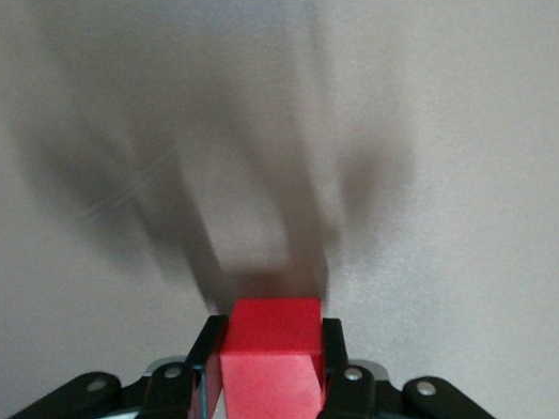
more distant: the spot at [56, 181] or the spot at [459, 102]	the spot at [56, 181]
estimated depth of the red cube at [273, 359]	135 millimetres
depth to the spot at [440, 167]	147 millimetres
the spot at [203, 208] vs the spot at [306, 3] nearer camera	the spot at [306, 3]
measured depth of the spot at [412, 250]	160 millimetres
